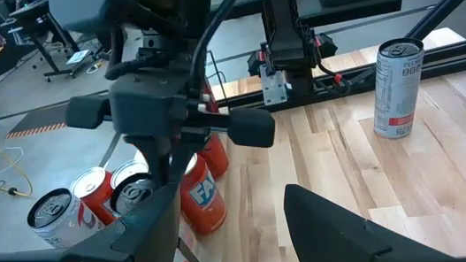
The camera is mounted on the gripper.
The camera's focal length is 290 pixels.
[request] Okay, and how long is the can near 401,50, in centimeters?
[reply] I make the can near 401,50 about 16 cm.
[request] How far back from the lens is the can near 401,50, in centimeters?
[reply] Roughly 40 cm.
